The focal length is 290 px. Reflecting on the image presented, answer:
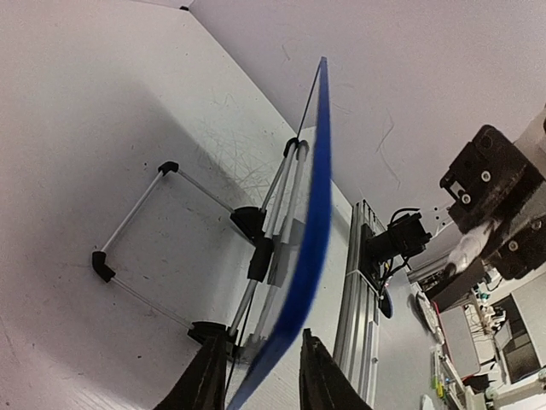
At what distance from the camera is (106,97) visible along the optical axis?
29.5cm

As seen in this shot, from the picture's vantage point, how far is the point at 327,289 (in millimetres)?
439

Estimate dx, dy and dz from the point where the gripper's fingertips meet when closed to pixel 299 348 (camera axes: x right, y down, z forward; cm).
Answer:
(4.1, 12.9, 22.6)

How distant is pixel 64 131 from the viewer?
232 millimetres

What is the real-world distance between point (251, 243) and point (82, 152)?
0.225 metres

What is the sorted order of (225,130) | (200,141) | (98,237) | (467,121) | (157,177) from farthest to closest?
1. (467,121)
2. (225,130)
3. (200,141)
4. (157,177)
5. (98,237)

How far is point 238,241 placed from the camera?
34.8cm

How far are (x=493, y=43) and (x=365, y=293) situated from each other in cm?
67.8

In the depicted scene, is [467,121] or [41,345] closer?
[41,345]

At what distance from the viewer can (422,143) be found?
26.31 inches

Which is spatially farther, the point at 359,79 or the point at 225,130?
the point at 359,79

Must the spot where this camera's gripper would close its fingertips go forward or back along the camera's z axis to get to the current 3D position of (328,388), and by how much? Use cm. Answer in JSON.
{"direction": "back", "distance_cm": 3.1}

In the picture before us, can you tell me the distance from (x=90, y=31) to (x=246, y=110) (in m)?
0.334

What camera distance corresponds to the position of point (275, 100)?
73.8 centimetres

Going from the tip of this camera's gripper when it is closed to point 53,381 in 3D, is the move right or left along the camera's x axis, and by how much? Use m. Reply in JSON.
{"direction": "left", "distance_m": 0.138}

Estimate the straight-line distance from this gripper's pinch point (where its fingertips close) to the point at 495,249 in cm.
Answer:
11.0

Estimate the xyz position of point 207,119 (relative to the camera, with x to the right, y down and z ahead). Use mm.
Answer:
(-92, -127, 443)

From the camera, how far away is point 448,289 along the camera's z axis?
1.144m

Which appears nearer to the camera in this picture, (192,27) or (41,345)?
(41,345)

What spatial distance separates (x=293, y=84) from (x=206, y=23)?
31.0 centimetres

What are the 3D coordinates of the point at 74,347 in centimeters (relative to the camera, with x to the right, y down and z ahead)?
(-13.2, 10.2, 15.3)

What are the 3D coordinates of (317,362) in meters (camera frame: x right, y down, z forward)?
(0.015, 0.047, 0.074)

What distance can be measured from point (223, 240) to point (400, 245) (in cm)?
40.3

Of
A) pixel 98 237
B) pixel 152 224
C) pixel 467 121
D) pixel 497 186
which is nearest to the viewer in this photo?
pixel 497 186

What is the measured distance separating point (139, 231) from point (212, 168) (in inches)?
6.28

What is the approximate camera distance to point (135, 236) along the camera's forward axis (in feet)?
0.799

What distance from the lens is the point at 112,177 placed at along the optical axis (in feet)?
0.834
